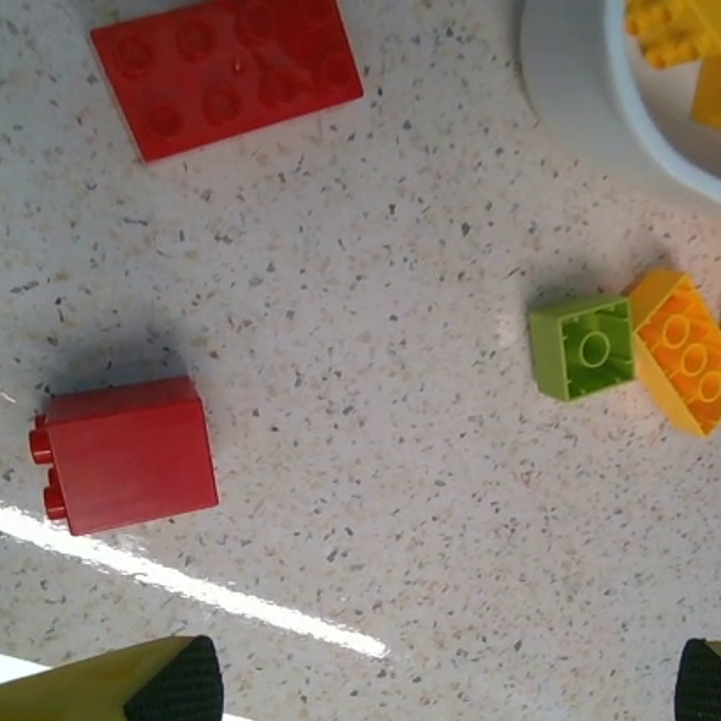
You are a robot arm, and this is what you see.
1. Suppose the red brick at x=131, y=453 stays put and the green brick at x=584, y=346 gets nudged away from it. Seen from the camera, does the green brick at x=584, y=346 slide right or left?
Right
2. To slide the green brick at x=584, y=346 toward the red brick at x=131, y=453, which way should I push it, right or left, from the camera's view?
Left
